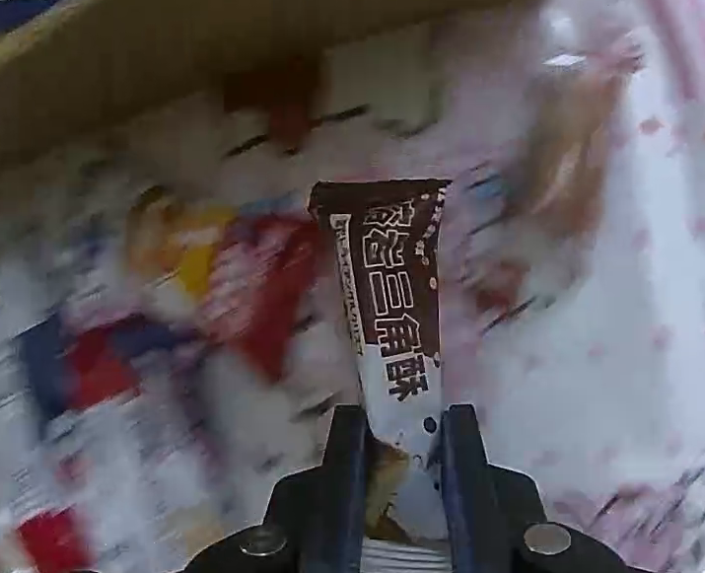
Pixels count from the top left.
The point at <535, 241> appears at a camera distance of 0.137 metres.
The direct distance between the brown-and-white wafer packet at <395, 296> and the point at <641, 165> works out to 0.065 metres.
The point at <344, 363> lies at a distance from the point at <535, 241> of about 0.057 metres.
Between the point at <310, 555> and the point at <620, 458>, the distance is 0.079 metres.
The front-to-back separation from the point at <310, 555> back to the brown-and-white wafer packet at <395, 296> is 0.044 metres.
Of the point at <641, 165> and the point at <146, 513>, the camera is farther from the point at <146, 513>.
